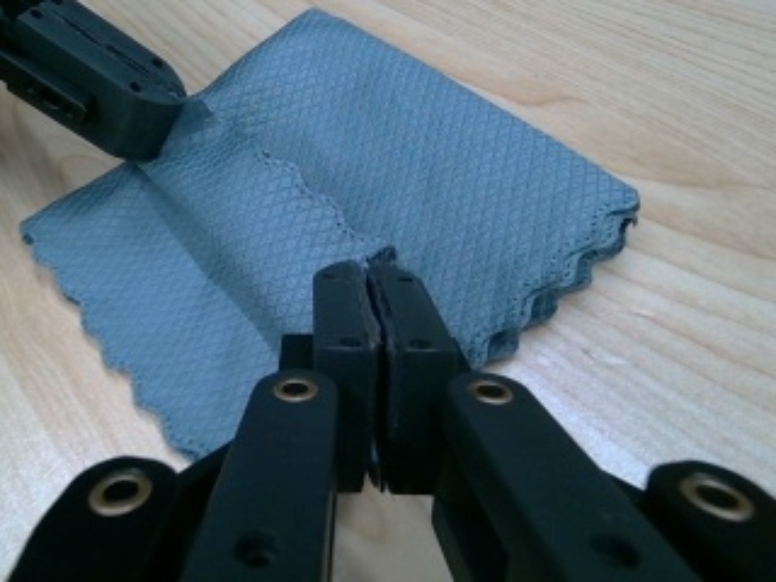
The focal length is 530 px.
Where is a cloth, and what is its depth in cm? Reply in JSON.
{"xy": [335, 161], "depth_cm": 14.4}
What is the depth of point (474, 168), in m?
0.127
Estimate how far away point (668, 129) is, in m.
0.152
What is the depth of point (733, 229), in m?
0.132
